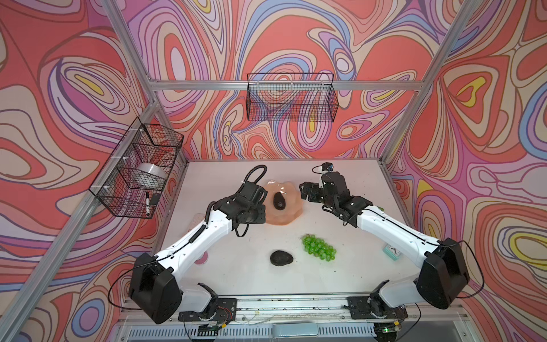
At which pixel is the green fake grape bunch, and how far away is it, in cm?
(317, 247), 85.2 cm
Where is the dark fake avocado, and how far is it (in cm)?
(279, 258), 82.1 cm
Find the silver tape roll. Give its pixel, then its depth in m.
(151, 168), 0.754 m
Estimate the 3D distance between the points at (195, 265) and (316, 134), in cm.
87.2
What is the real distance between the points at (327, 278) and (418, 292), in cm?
39.4
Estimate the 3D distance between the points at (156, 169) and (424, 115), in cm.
116.7
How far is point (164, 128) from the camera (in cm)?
83.8
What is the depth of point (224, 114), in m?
1.053
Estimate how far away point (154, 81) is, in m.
0.889
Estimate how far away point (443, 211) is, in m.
0.841
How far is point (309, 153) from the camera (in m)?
1.252
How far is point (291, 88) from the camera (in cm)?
91.3
